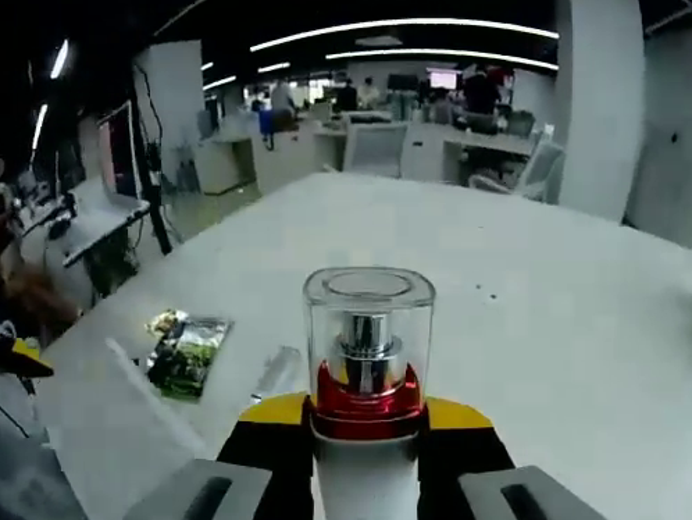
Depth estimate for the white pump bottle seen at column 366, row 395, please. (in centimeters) 8.5 cm
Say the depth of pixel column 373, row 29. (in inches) 163.3 in
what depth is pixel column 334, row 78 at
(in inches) 192.3 in
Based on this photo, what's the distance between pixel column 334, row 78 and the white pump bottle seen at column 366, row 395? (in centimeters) 597.5 cm
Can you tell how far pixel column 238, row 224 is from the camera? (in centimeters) 75.5 cm
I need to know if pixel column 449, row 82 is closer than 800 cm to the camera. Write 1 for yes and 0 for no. 1
